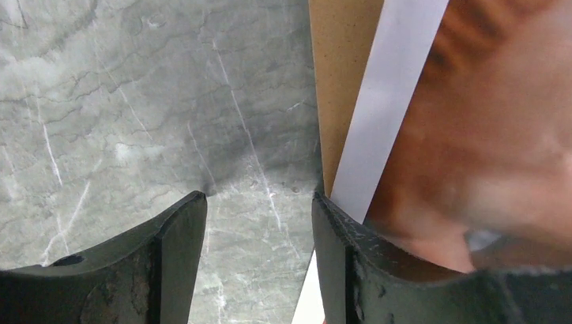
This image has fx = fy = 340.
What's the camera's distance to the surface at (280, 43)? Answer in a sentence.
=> The photo places the surface at (280, 43) at a depth of 12.0 cm.
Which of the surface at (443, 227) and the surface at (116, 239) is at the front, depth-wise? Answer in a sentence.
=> In the comparison between the surface at (443, 227) and the surface at (116, 239), the closer to the camera is the surface at (116, 239).
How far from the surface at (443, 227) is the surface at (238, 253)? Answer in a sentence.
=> The distance of the surface at (238, 253) from the surface at (443, 227) is about 9.7 cm.
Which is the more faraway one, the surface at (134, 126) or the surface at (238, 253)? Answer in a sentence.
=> Checking the surface at (134, 126) against the surface at (238, 253), the farther from the camera turns out to be the surface at (238, 253).
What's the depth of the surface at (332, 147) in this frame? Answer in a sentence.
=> From where the picture was taken, the surface at (332, 147) is about 14.0 cm away.
